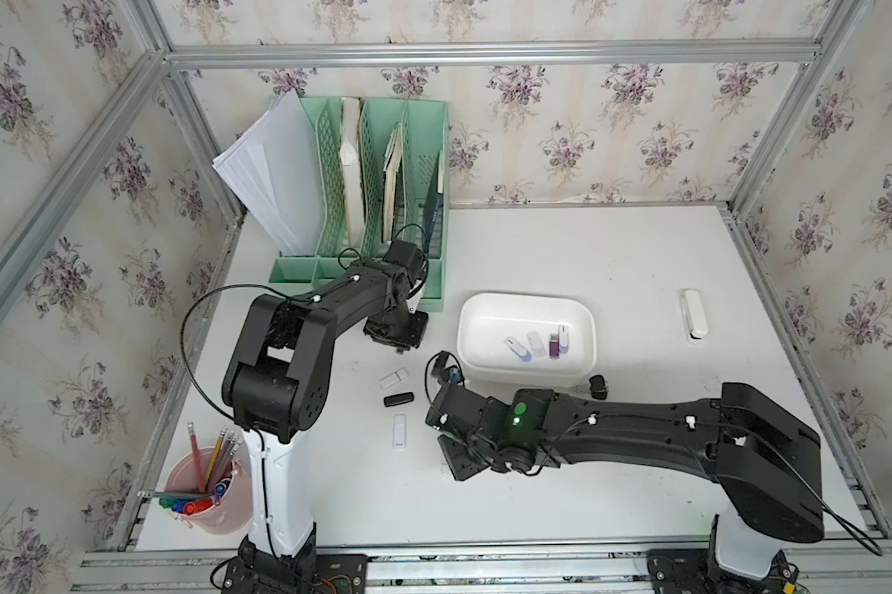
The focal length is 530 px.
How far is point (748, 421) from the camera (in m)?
0.501
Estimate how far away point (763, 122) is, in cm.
110.2
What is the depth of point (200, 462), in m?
0.763
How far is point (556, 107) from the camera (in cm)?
109.8
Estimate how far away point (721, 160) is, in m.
1.196
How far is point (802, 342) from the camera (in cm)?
105.9
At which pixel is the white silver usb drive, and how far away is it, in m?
(368, 411), 0.913 m
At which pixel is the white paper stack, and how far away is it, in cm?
(276, 167), 96.6 cm
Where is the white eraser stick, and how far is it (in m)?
(696, 319), 1.005 m
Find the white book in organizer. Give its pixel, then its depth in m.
(350, 138), 0.966 m
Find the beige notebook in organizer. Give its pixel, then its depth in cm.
(394, 156), 102.0 cm
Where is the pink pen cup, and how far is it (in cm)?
(210, 489), 77.5 cm
